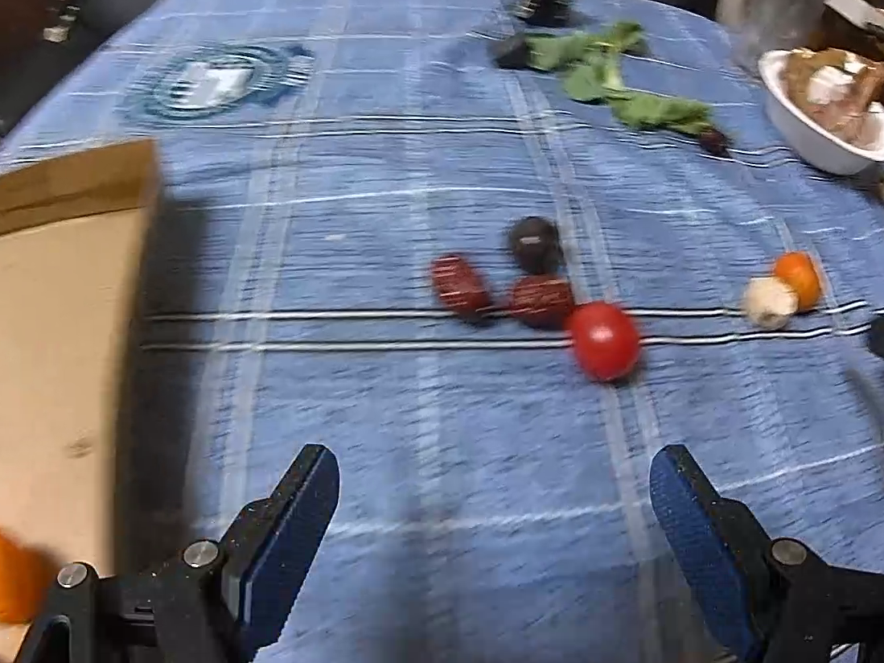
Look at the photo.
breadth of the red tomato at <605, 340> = 2.7 cm
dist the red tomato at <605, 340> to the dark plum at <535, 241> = 5.9 cm
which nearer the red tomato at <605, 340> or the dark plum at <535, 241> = the red tomato
